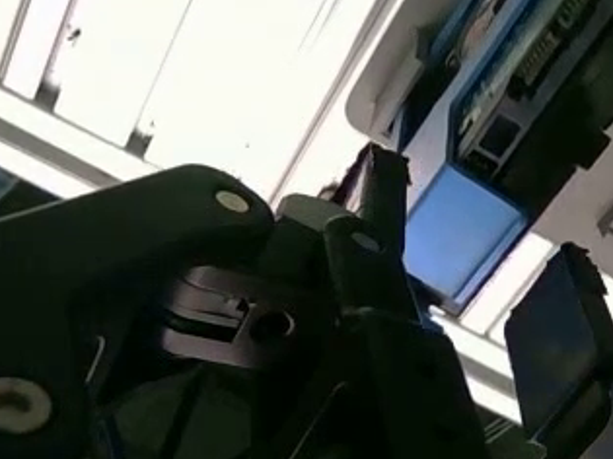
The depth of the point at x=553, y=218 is 32 cm.
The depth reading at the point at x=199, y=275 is 11 cm.
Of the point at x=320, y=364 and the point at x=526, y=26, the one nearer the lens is the point at x=320, y=364.
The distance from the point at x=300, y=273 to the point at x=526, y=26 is 8 cm.
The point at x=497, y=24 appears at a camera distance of 18 cm.
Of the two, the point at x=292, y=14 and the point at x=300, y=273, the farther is the point at x=292, y=14.
